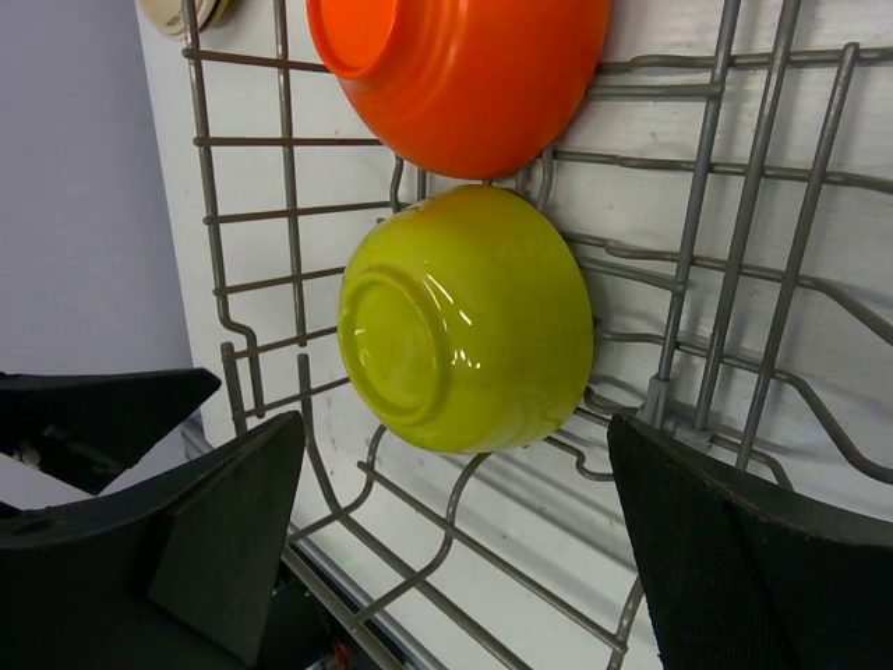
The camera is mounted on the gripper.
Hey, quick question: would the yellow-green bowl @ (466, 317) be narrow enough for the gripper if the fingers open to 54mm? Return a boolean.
False

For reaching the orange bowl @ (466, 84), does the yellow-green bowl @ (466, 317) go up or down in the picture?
Up

